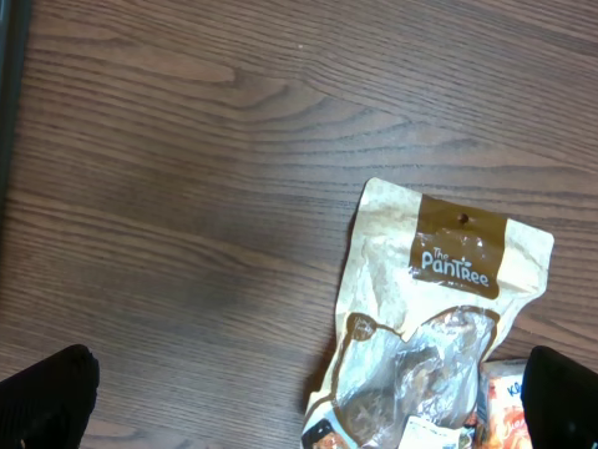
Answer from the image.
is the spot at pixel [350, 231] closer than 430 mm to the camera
Yes
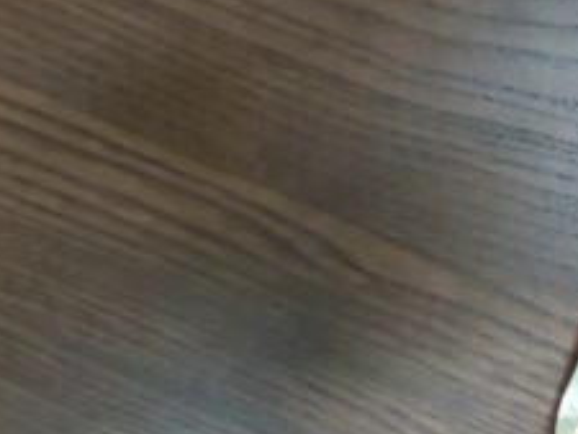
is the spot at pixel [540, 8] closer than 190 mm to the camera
No
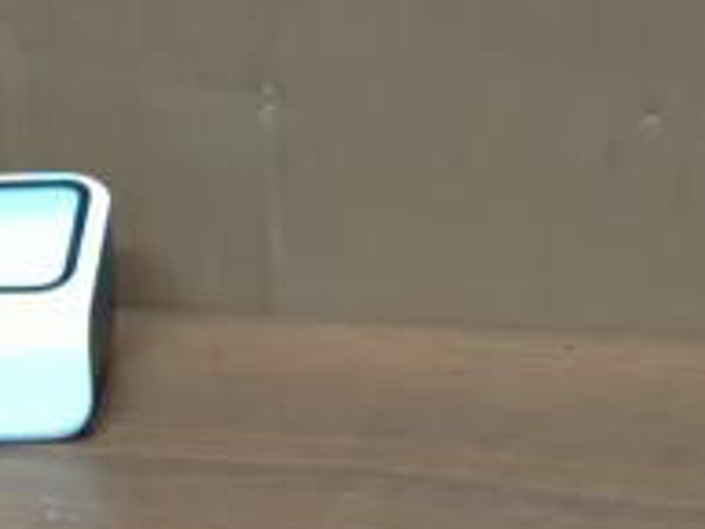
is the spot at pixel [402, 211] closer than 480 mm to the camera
No
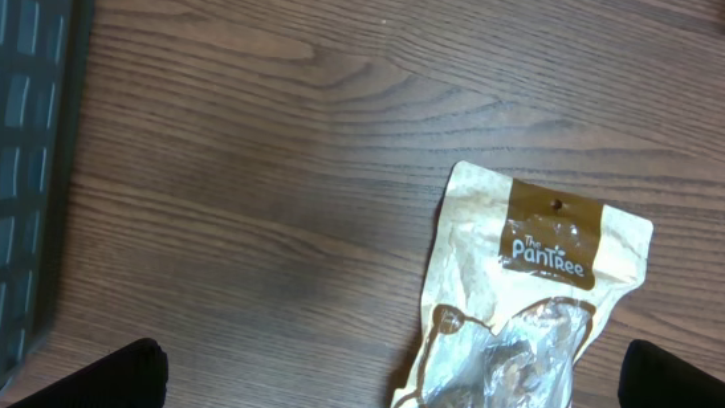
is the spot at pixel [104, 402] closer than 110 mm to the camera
Yes
